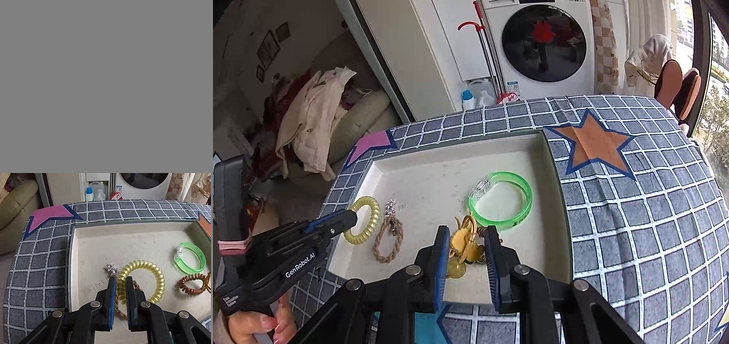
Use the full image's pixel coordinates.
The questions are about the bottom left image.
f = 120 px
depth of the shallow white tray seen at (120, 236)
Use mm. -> 250
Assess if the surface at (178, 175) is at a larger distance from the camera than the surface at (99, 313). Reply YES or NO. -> YES
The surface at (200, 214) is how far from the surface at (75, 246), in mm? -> 403
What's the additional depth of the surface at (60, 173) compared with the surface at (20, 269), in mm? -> 470
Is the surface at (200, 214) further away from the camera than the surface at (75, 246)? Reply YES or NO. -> YES
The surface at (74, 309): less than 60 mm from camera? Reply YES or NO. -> NO
